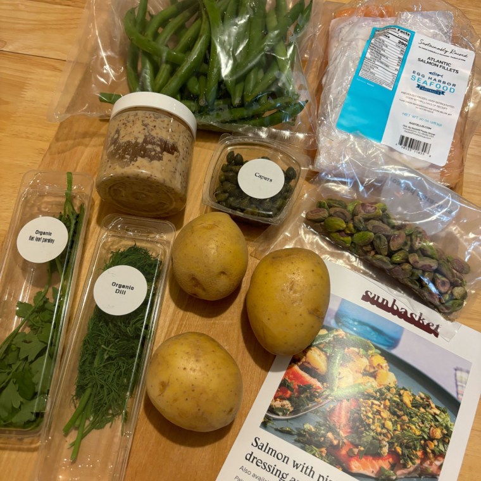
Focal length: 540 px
Please estimate how far the yellow potato at pixel [288, 299] lies from the glass jar of dressing at pixel [147, 155]. (in inches) 5.3
Please estimate how far point [412, 9] lies from the green herb sprig at pixel [112, 354]. (in inches) 14.7
Please estimate how far point [69, 156] lies from point [72, 321]. (in inches) 5.4
How far back from the lens is point [338, 390] in inches? 14.7
Report the depth value at the green herb sprig at pixel [112, 354]. (in inches) 14.2
Which of the two, the yellow potato at pixel [288, 299] or point [412, 9], is further from the camera? point [412, 9]
what depth is the glass jar of dressing at
(in inches) 14.2
Tell me the distance from the camera to point [69, 156]. (in inches) 17.0
